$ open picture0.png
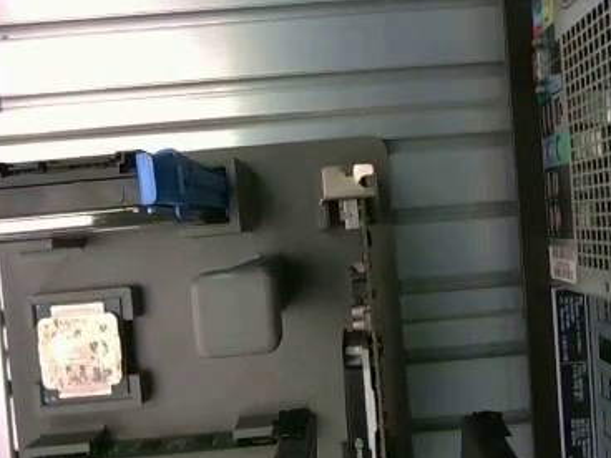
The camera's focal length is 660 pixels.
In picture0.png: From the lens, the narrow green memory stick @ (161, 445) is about 0.35 m away.
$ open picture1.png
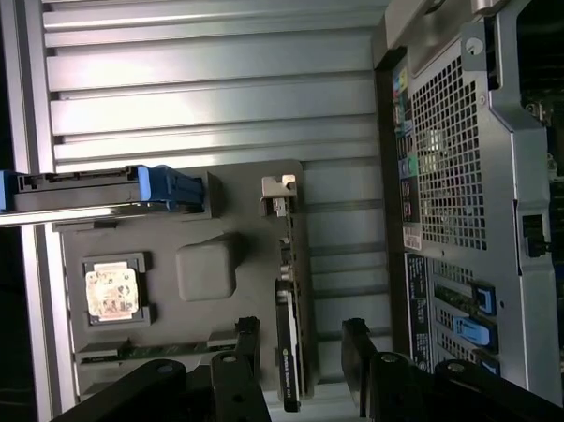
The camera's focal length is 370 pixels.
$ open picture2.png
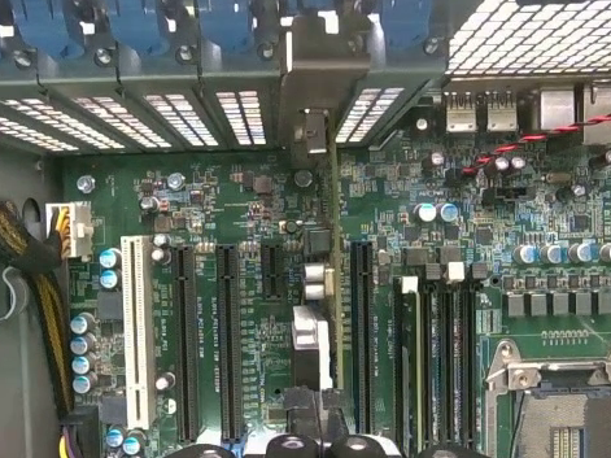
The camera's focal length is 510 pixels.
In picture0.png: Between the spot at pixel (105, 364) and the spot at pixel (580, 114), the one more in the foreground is the spot at pixel (580, 114).
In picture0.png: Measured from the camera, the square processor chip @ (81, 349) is 0.35 m away.
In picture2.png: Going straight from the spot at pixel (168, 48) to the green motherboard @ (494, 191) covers 0.16 m.
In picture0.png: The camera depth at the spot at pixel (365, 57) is 0.36 m.
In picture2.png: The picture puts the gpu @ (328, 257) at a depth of 0.17 m.
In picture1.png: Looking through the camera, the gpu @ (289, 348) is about 0.26 m away.
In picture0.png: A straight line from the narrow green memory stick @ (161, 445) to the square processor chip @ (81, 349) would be 0.07 m long.
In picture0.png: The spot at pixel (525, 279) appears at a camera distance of 0.35 m.
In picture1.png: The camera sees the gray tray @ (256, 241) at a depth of 0.33 m.
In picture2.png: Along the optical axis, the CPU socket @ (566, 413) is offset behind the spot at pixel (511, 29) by 0.08 m.
